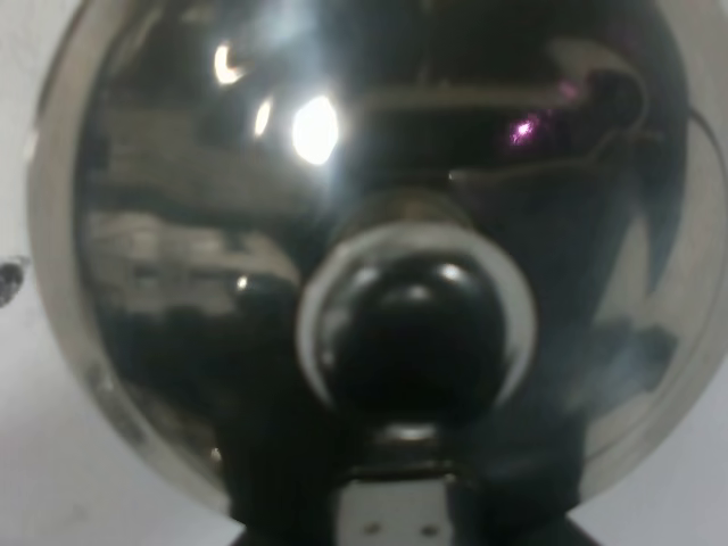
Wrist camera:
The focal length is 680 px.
Operator: Give me the range from the camera to point (178, 504). Give it in millimeters.
Robot: Around 200 millimetres
Operator: What is the depth value of point (148, 516)? Give it in millimeters.
Robot: Around 195 millimetres
Operator: What depth would a depth sensor at the camera report for point (50, 504)? Give it in millimeters.
Robot: Around 171 millimetres
Operator: Need depth of point (43, 358) from the camera. Give it in millimeters.
Robot: Around 159 millimetres
